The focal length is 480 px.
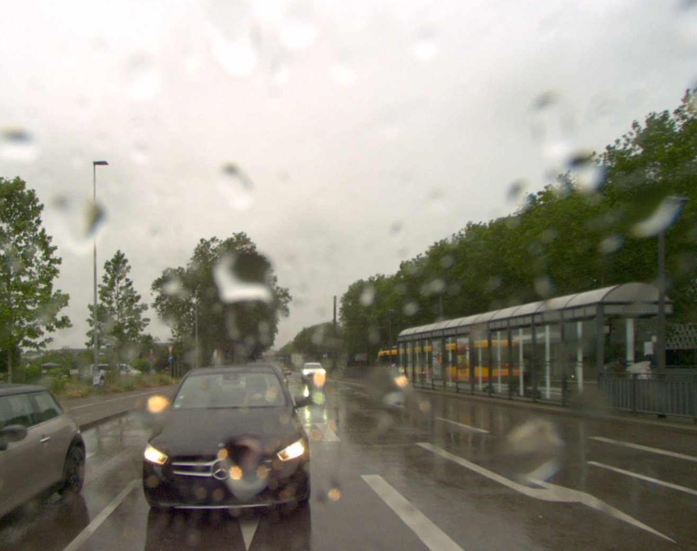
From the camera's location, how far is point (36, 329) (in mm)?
15847

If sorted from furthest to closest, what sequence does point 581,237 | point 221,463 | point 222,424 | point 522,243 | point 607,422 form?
point 522,243 → point 581,237 → point 607,422 → point 222,424 → point 221,463

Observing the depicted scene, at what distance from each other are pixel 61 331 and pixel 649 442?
19.1 metres

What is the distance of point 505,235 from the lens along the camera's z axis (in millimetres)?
54875

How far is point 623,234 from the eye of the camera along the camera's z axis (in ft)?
120

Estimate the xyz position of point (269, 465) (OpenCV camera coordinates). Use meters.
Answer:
(-0.76, 1.81, 4.37)

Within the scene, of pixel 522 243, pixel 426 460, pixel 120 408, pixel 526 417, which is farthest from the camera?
pixel 522 243

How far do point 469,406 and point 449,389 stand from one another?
4.66 m

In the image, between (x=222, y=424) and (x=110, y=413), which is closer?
(x=222, y=424)

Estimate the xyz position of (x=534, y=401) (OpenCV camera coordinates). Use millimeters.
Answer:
(5435, 3870, 15431)

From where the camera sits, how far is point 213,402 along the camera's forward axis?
6.60m

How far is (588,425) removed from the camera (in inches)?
468

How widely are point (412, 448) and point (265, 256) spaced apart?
55041 mm

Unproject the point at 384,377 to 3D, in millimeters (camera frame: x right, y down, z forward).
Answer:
(2104, 6607, 31481)

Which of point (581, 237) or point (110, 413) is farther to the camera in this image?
point (581, 237)

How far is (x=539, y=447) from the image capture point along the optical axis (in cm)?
1503

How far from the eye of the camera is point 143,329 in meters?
28.9

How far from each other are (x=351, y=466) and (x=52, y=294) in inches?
648

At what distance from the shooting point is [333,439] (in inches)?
400

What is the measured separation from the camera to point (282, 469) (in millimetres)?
4648

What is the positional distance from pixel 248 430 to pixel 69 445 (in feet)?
7.41

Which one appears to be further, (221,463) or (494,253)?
(494,253)

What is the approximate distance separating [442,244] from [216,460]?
206 feet
